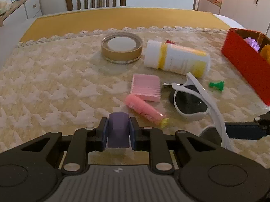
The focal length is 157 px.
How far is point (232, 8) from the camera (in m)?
1.718
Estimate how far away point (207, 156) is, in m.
0.059
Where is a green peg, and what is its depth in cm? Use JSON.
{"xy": [217, 85], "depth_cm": 22.0}
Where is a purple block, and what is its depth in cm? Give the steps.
Position in the image: (117, 129)
Edge pixels: (118, 112), (118, 148)
Size in pixels = 148 - 112 = 36 px
Real size ~ 3.4 cm
Depth = focal length * real size / size in pixels = 157 * 3.4 / 36 = 14.8 cm
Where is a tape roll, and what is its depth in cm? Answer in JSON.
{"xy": [122, 47], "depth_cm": 27.0}
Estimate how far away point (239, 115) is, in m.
0.183
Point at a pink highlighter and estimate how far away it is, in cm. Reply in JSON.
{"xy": [144, 108], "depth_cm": 18.5}
